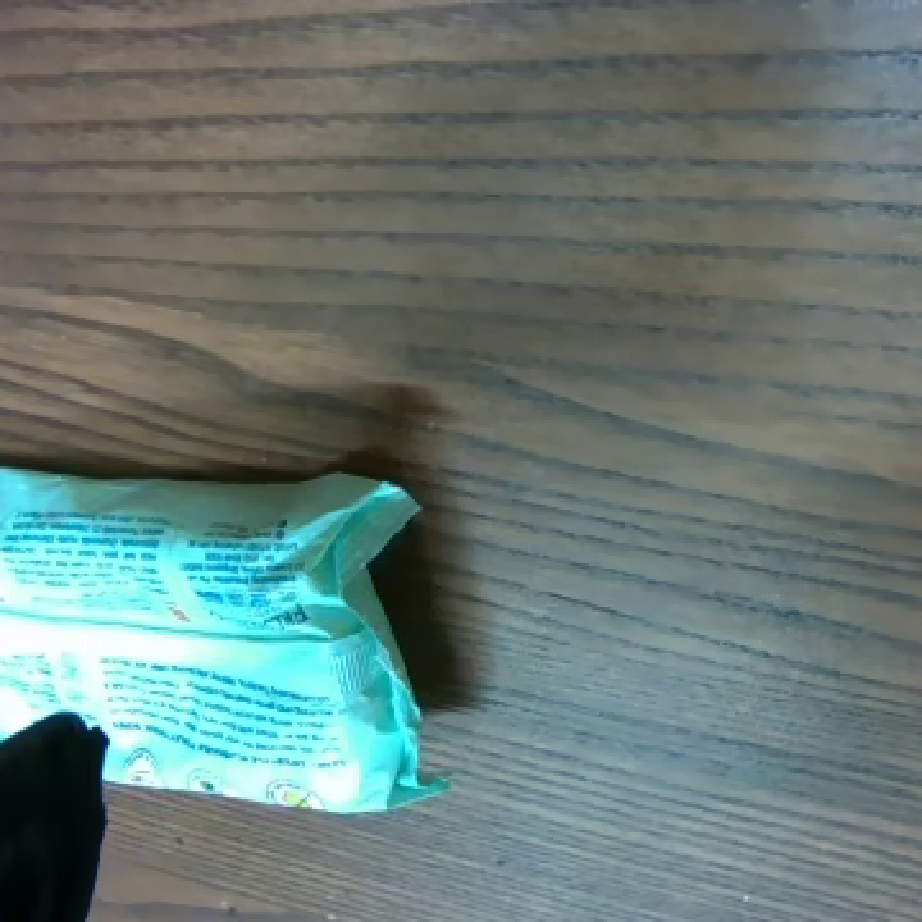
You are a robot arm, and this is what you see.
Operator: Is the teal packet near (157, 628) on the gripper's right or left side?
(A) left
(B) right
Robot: A
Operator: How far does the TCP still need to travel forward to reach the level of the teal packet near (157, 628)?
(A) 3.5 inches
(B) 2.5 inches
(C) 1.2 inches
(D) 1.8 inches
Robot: B
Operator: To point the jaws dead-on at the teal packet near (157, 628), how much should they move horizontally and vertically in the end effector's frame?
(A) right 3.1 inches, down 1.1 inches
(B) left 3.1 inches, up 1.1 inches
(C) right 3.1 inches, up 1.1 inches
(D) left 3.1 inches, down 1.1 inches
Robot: D
